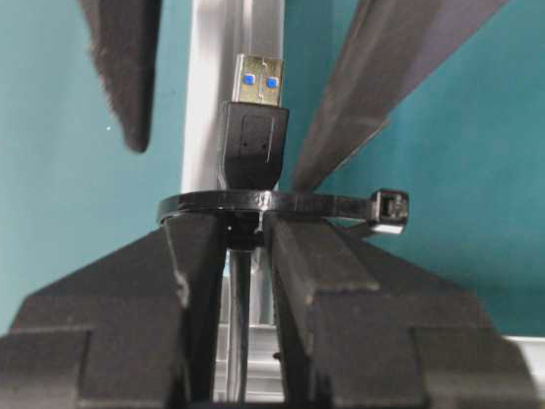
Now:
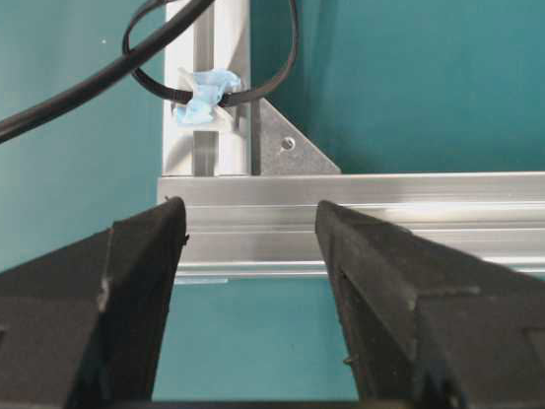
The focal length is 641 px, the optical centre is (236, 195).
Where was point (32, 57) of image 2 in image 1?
[29, 136]
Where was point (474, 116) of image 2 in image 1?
[521, 241]
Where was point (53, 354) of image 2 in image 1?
on the gripper
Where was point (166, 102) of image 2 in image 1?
hidden
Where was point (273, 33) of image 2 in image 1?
[305, 126]
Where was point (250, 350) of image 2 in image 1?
out of view
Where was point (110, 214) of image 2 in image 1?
hidden
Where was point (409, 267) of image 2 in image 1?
on the gripper
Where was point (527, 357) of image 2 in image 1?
on the gripper
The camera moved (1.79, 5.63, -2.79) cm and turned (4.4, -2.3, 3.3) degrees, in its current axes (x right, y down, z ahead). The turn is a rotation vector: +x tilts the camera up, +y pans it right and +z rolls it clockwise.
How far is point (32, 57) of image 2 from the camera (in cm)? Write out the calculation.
Match in image 1: (29, 136)
Lens distortion: small
Corrected for the turn = (29, 136) rotated by (-4.4, 2.3, -3.3) degrees = (56, 197)
Parallax in y = 197 - 57 = 140 px
Pixels from centre = 197 - 195 = 2 px
Depth = (focal length × move down - pixels from centre × move ahead) / parallax = (641 × 5.63 - 2 × (-2.79)) / 140 = (3608.83 - (-5.58)) / 140 = 3614.41 / 140 = 25.8 cm
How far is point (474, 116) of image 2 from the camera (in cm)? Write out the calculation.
Match in image 1: (521, 241)
Lens distortion: small
Corrected for the turn = (521, 241) rotated by (-4.4, 2.3, -3.3) degrees = (558, 274)
Parallax in y = 274 - 116 = 158 px
Pixels from centre = 274 - 195 = 79 px
Depth = (focal length × move down - pixels from centre × move ahead) / parallax = (641 × 5.63 - 79 × (-2.79)) / 158 = (3608.83 - (-220.41)) / 158 = 3829.24 / 158 = 24.2 cm
